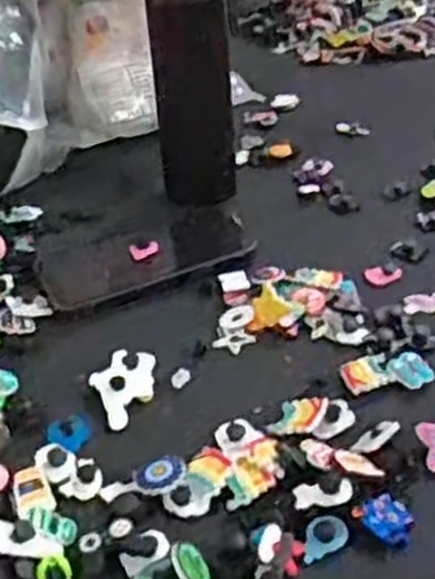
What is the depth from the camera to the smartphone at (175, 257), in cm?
70.0
